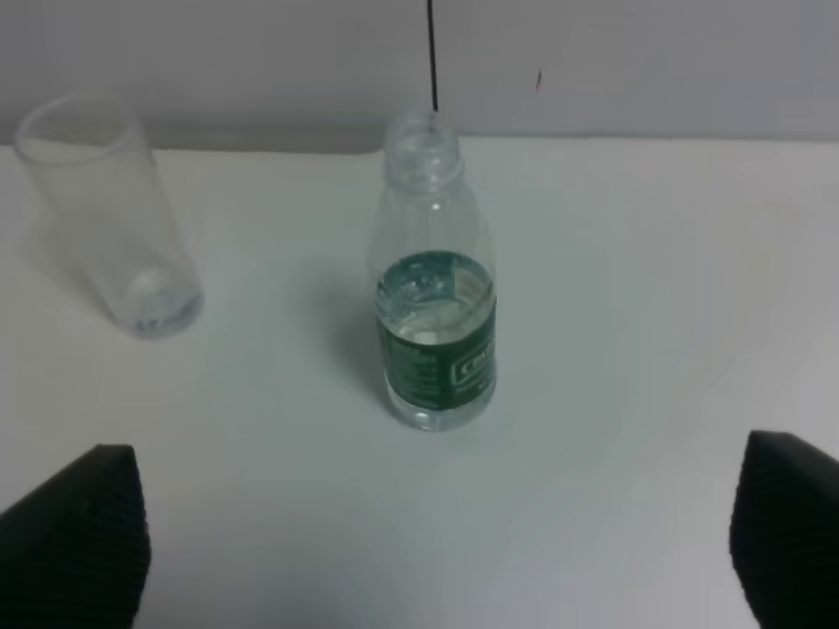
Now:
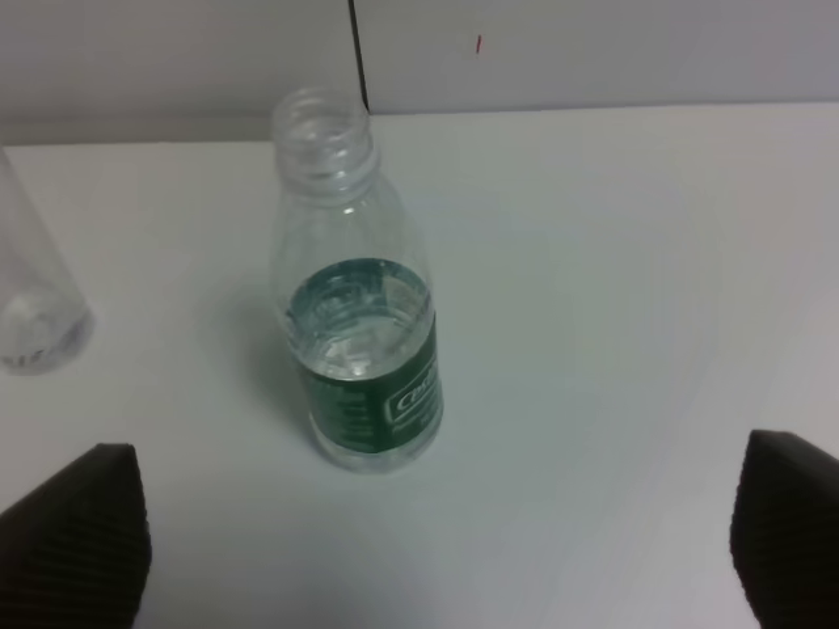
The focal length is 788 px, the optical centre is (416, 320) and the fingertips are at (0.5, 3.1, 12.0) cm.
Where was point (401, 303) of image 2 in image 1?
[466, 290]
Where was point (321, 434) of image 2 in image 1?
[394, 392]
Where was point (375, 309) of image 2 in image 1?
[444, 295]
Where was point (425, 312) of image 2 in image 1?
[487, 297]
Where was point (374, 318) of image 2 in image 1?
[442, 301]
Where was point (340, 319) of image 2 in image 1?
[415, 301]
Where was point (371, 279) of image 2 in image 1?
[444, 269]
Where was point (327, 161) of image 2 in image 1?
[424, 167]
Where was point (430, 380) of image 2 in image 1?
[488, 352]
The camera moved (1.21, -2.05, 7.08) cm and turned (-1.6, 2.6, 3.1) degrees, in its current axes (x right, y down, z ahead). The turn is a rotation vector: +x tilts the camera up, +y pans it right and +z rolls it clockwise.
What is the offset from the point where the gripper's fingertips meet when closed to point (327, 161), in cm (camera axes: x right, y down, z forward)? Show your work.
Same point in image 1: (424, 167)
Lens distortion: small
Without the rotation = (424, 167) rotated by (1.6, -2.6, -3.1) degrees = (379, 145)
Shift in x = 379 - 327 = 52 px
Pixels from centre = 379 - 416 = -37 px
Depth = (focal length * move right - pixels from centre * move ahead) / shift = (788 * 1.21 - (-37) * 7.08) / 52 = (953.48 - (-261.96)) / 52 = 1215.44 / 52 = 23.4 cm
Right of the camera = (x - centre x) * depth / focal length = (327 - 416) * 23.4 / 788 = -2.6 cm
Down from the camera = (y - centre y) * depth / focal length = (161 - 320) * 23.4 / 788 = -4.7 cm
From the fingertips = (right, down, depth) - fingertips = (-2.6, -4.7, 23.4) - (0.5, 3.1, 12.0) = (-3.1, -7.8, 11.4) cm
Between the fingers? no
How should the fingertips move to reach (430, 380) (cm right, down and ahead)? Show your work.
Same point in image 1: (488, 352)
Lens distortion: small
Without the rotation = (488, 352) rotated by (1.6, -2.6, -3.1) degrees = (453, 327)
Shift in y = 327 - 380 = -53 px
Pixels from centre = 327 - 320 = 7 px
Depth = (focal length * move down - pixels from centre * move ahead) / shift = (788 * (-2.05) - 7 * 7.08) / (-53) = (-1615.4 - 49.56) / (-53) = -1664.96 / (-53) = 31.4 cm
Right of the camera = (x - centre x) * depth / focal length = (430 - 416) * 31.4 / 788 = 0.6 cm
Down from the camera = (y - centre y) * depth / focal length = (380 - 320) * 31.4 / 788 = 2.4 cm
From the fingertips = (right, down, depth) - fingertips = (0.6, 2.4, 31.4) - (0.5, 3.1, 12.0) = (0.1, -0.7, 19.4) cm
Between the fingers? no
